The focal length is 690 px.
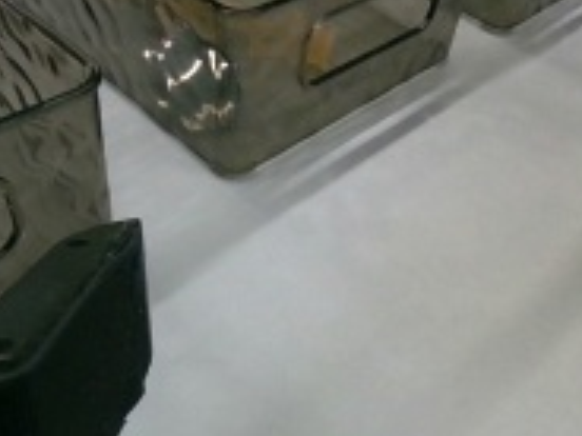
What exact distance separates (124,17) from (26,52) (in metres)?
0.059

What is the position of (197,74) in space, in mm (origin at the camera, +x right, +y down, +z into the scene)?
(-33, -52, 251)

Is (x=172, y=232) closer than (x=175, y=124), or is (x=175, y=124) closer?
(x=172, y=232)

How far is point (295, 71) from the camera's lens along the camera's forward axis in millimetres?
257

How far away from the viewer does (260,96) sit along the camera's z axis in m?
0.252

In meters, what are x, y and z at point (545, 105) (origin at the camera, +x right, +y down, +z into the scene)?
(0.125, -0.055, 0.329)

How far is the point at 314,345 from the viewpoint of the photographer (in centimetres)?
22.8

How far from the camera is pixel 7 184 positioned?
0.189 metres

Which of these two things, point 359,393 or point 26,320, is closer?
point 26,320

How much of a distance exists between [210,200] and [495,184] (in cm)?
12.0

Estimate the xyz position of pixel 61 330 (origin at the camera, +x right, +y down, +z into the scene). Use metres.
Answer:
(-0.024, 0.012, 0.073)

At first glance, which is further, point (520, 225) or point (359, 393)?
point (520, 225)

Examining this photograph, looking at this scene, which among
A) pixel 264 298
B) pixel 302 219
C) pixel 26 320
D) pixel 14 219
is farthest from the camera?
pixel 302 219

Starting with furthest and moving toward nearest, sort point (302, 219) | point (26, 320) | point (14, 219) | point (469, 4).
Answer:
point (469, 4)
point (302, 219)
point (14, 219)
point (26, 320)

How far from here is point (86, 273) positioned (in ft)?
0.272

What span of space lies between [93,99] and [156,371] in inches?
3.36

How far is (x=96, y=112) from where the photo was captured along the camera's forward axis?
19.8 cm

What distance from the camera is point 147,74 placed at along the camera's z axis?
11.01 inches

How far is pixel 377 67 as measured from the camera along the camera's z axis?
301 mm

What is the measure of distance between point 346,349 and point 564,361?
0.248ft

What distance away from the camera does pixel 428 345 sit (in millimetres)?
231

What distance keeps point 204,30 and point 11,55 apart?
6.4 cm

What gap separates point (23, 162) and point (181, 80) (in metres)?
0.087
